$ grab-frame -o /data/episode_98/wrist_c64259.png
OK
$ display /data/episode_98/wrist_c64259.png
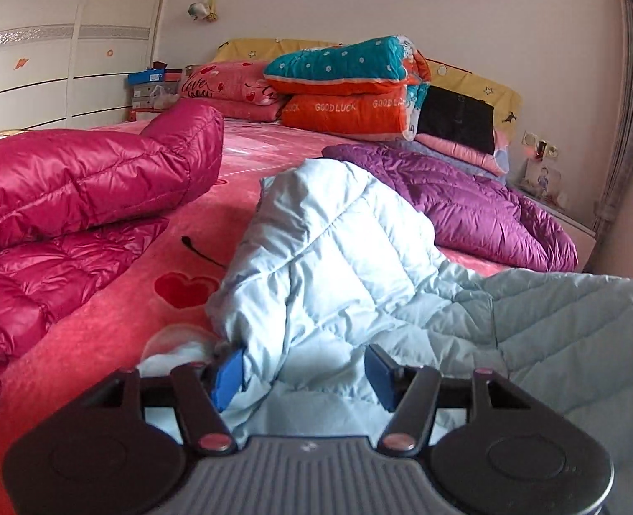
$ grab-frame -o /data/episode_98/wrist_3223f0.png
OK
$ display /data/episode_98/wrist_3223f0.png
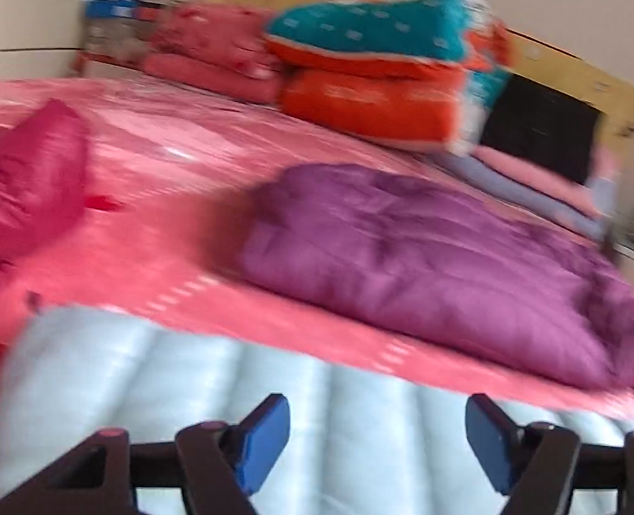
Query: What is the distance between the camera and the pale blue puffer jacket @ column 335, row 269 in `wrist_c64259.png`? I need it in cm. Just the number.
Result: 18.6
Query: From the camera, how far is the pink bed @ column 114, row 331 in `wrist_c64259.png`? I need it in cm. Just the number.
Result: 17.3
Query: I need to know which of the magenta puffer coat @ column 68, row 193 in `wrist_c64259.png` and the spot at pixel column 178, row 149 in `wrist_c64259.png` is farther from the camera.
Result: spot at pixel column 178, row 149 in `wrist_c64259.png`
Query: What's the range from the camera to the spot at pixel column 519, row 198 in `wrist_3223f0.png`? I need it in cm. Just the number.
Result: 118.9
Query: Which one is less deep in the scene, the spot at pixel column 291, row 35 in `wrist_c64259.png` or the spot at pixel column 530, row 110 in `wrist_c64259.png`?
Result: spot at pixel column 530, row 110 in `wrist_c64259.png`
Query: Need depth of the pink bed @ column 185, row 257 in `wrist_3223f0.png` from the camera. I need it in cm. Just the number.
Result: 43.0
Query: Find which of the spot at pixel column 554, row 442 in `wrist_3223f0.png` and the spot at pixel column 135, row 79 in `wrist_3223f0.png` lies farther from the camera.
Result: spot at pixel column 135, row 79 in `wrist_3223f0.png`
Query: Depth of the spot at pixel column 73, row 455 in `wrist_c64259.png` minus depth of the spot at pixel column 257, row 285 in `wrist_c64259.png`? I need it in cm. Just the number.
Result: -11.5
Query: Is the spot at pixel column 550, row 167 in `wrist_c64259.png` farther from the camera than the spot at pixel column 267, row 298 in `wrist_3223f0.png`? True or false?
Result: true
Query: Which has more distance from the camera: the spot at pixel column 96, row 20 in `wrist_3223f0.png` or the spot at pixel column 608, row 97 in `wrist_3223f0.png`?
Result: spot at pixel column 96, row 20 in `wrist_3223f0.png`
